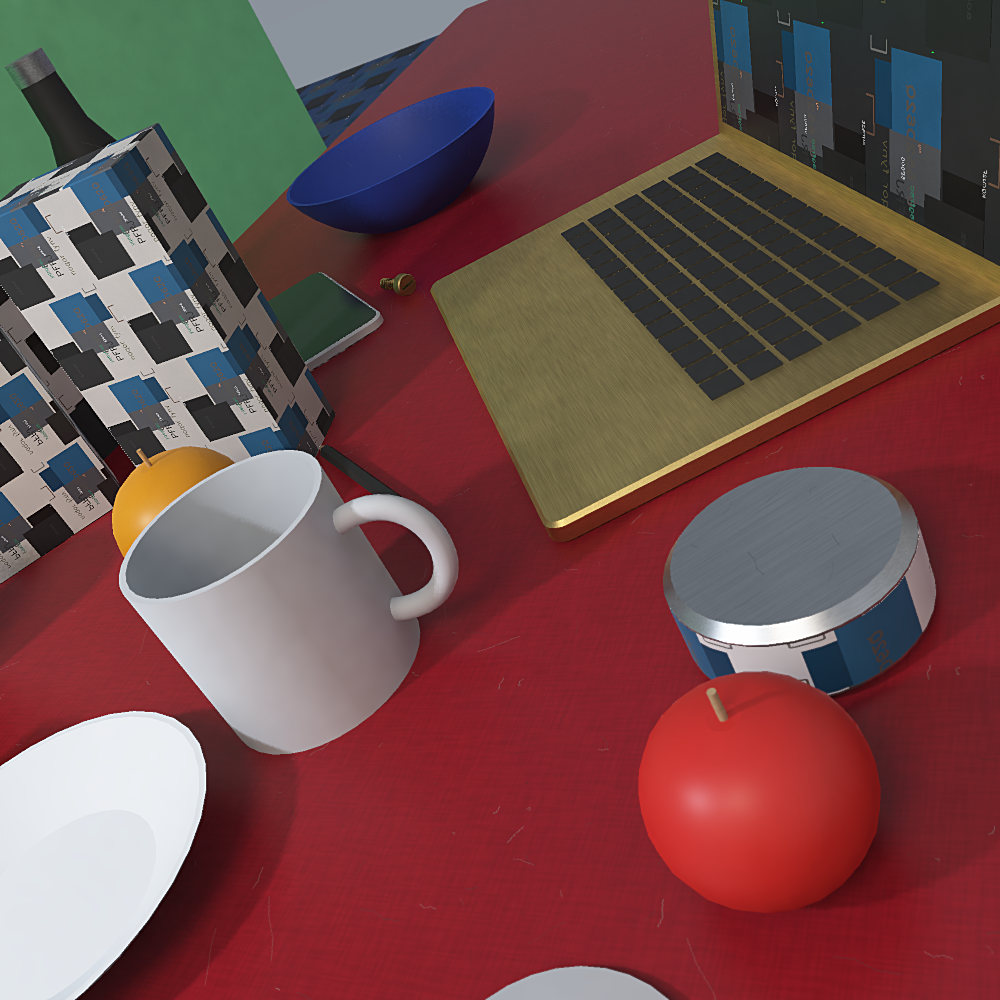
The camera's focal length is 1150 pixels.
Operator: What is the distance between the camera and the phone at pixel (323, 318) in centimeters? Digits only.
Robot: 81
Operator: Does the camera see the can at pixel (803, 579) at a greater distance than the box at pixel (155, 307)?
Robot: Nope
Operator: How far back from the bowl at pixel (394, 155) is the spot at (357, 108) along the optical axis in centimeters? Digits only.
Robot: 368
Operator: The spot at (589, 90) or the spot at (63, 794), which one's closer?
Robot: spot at (63, 794)
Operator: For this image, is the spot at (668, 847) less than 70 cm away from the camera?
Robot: Yep
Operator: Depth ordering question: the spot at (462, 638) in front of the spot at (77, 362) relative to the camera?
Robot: Yep
